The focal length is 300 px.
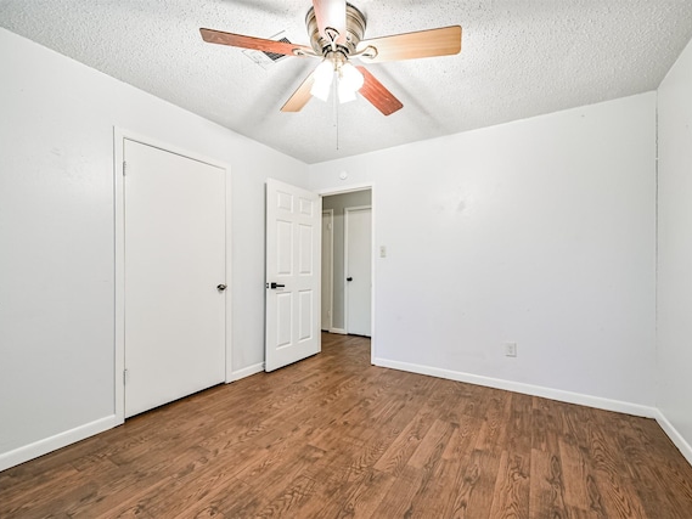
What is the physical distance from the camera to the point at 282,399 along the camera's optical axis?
95.0 inches

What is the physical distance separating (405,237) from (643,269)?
6.13 feet

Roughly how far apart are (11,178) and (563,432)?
3601 millimetres

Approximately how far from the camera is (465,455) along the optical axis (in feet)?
5.44

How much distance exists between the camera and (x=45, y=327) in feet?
6.00

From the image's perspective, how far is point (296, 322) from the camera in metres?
3.33

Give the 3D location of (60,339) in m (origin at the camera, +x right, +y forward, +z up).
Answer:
(-1.70, 1.88, -0.48)

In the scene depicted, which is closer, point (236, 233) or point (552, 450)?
point (552, 450)

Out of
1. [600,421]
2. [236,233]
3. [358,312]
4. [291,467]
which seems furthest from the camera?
[358,312]

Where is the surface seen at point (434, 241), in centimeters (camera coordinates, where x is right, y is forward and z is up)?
(89, 287, 18)

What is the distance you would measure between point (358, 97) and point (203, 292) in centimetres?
201

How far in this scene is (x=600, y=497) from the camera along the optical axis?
1.31 meters

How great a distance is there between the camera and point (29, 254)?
1.78 m

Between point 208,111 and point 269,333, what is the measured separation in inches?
81.3

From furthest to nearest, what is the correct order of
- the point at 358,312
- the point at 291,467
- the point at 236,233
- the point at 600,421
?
the point at 358,312 > the point at 236,233 > the point at 600,421 > the point at 291,467

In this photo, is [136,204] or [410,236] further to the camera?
[410,236]

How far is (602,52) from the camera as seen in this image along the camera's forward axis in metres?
1.64

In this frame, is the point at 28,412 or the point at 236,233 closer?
the point at 28,412

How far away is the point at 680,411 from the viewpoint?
5.35ft

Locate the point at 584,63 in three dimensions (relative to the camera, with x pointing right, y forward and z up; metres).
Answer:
(1.48, 1.74, 1.21)

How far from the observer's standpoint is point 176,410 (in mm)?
2292

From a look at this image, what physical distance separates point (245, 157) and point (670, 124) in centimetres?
328

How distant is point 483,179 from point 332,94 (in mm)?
1511
